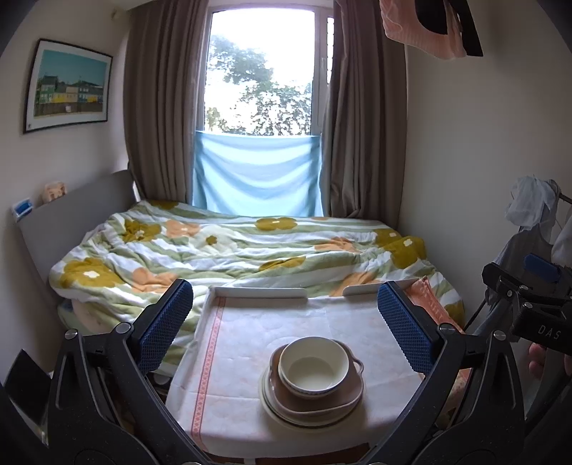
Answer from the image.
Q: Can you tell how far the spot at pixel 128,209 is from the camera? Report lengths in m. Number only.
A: 1.33
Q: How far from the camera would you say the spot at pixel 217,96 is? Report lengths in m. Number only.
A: 1.58
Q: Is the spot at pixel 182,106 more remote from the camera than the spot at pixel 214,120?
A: no
